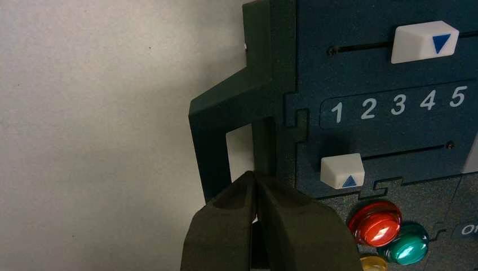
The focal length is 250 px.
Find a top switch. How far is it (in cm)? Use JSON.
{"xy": [425, 40], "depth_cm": 8.6}
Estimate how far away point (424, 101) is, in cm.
11.0
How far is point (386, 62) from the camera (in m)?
0.10
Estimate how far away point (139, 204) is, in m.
0.22
